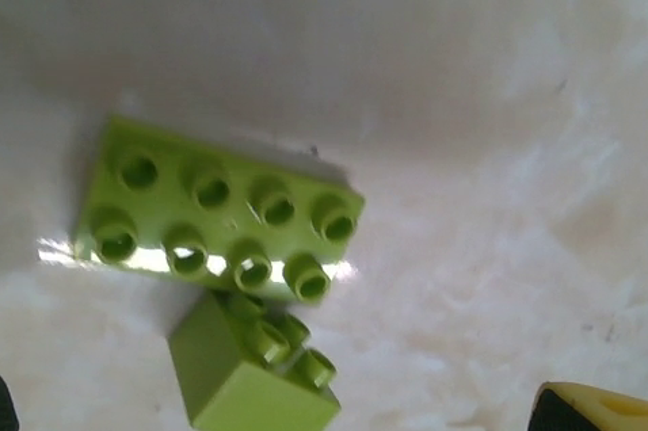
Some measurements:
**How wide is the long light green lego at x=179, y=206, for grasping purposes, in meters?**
roughly 0.031 m

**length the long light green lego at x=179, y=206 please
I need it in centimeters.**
roughly 6.2 cm

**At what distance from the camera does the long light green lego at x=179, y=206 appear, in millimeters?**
roughly 116 mm

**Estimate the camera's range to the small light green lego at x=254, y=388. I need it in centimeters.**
roughly 11.5 cm

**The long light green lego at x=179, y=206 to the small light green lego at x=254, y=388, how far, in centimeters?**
roughly 4.2 cm

